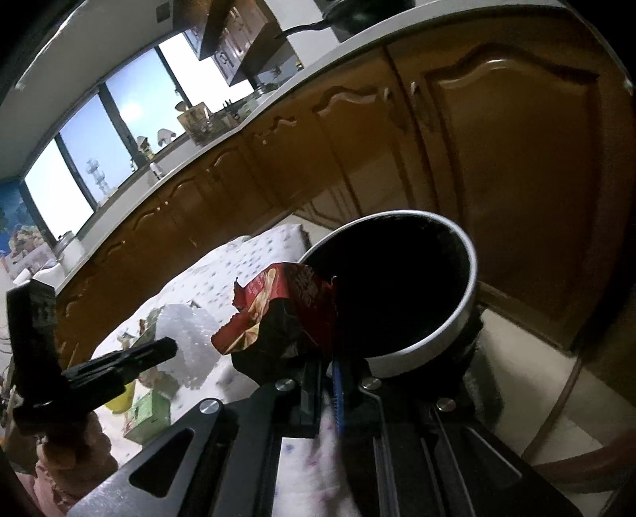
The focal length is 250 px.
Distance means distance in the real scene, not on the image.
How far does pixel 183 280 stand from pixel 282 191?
3.952 feet

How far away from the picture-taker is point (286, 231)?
0.450 meters

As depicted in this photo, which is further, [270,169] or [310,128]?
[270,169]

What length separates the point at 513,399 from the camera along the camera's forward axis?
1.371 feet

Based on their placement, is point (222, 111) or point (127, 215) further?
point (222, 111)

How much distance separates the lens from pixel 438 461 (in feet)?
0.166

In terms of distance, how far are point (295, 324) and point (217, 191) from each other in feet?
5.413

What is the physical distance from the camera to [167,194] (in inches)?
52.07

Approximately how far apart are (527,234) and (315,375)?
0.507m

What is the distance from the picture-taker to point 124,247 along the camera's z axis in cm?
127.3

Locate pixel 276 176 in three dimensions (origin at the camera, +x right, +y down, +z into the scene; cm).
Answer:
(-29.4, -61.9, 144.5)

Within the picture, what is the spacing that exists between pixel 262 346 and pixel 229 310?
0.853 ft

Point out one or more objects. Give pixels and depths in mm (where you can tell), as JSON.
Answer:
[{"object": "bubble wrap", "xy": [187, 338]}, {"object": "green carton", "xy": [148, 414], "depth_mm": 207}, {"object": "red snack wrapper", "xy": [286, 310], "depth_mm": 104}]

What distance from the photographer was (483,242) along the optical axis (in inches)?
19.29

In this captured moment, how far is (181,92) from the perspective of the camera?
1.497 meters

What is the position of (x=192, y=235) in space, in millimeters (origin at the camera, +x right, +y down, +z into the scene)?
(-897, -265, 1502)

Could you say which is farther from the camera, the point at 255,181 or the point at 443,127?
the point at 255,181

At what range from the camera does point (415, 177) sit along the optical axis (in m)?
0.541
